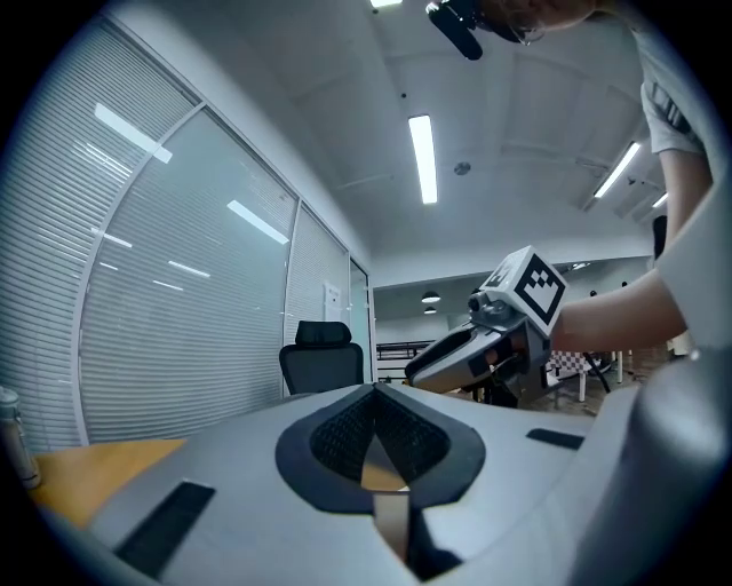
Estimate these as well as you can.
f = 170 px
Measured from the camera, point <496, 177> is 2316 millimeters away.
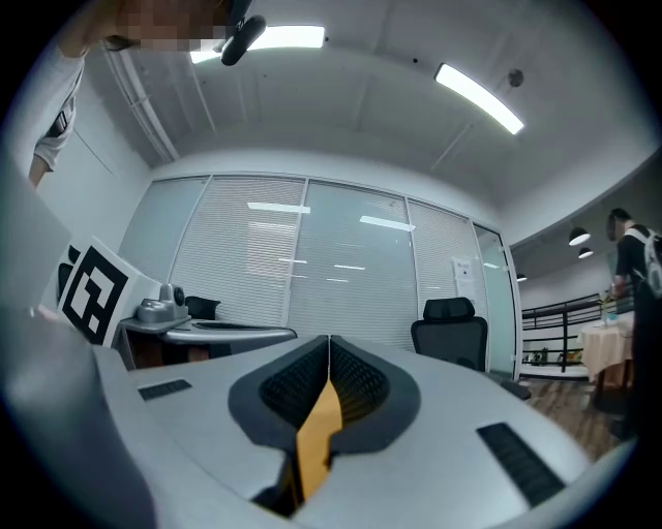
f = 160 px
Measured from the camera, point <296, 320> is 1050 millimeters away.
